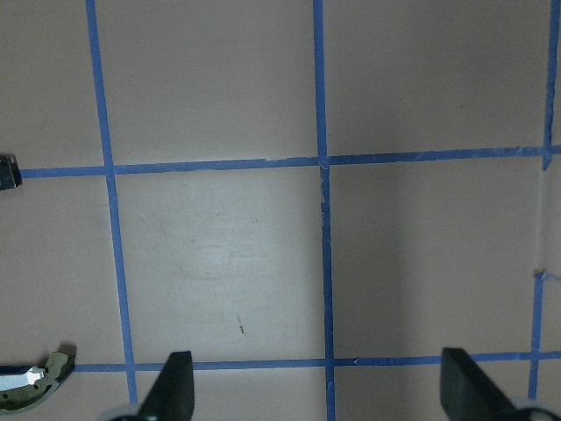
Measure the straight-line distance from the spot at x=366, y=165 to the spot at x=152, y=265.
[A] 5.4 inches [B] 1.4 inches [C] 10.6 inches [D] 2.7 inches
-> C
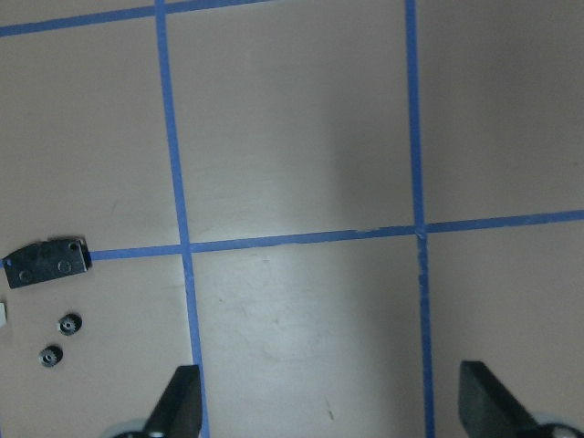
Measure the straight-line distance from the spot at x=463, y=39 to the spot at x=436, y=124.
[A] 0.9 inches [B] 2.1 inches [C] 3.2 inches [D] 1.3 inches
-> C
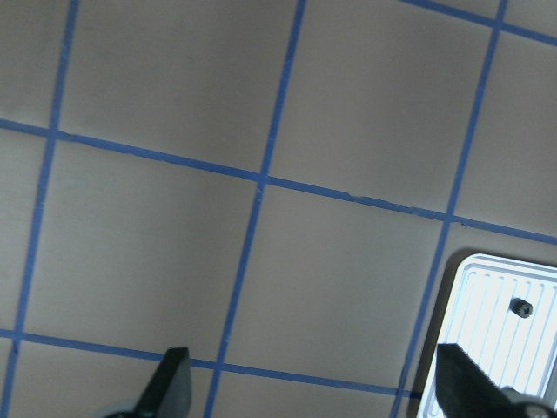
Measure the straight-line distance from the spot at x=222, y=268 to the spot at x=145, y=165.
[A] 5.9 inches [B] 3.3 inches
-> A
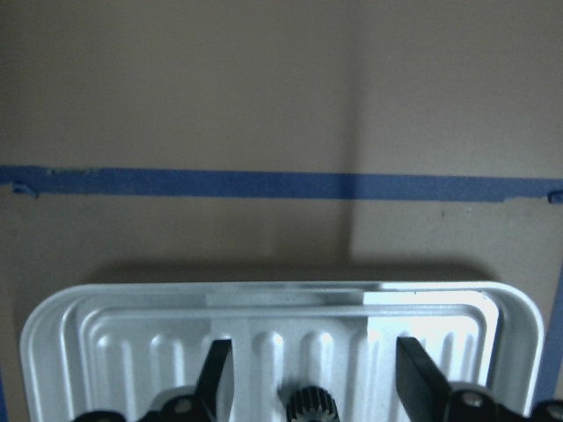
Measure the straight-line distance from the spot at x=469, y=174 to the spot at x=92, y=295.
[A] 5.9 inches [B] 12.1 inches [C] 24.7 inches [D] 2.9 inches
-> A
